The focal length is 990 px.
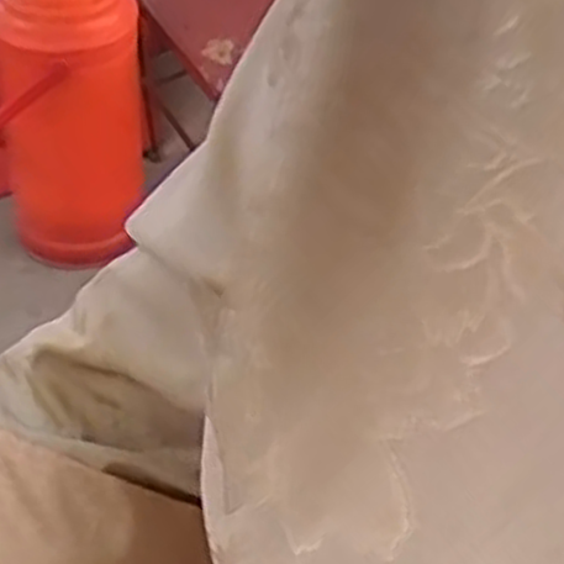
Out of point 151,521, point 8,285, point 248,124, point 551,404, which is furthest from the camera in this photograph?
point 8,285

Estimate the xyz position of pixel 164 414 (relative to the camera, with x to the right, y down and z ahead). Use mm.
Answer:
(-38, 43, 315)

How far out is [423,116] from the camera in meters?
0.209

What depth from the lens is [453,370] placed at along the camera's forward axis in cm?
19.3

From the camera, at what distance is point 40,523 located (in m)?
0.298

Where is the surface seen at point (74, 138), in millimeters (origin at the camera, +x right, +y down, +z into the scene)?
(-225, -155, 1070)

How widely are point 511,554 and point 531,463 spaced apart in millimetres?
17

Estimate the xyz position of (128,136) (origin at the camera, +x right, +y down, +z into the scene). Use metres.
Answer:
(-0.181, -0.172, 1.171)

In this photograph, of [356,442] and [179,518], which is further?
[179,518]

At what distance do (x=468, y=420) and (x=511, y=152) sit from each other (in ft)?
0.177

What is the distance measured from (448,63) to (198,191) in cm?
9.9

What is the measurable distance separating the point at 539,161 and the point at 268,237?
0.055m

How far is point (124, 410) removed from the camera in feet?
1.038

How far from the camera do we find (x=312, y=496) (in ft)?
0.635

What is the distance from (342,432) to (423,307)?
0.030 m

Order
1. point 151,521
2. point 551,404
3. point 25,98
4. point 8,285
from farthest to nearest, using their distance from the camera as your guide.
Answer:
1. point 8,285
2. point 25,98
3. point 151,521
4. point 551,404

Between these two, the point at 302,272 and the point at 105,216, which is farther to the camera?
the point at 105,216

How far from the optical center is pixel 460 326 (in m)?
0.197

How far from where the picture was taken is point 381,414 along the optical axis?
19.7cm

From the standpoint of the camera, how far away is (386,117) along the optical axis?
0.208 metres

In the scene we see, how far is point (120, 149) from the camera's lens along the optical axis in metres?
1.175

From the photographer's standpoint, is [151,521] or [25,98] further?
[25,98]

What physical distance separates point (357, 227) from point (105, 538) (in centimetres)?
15.3
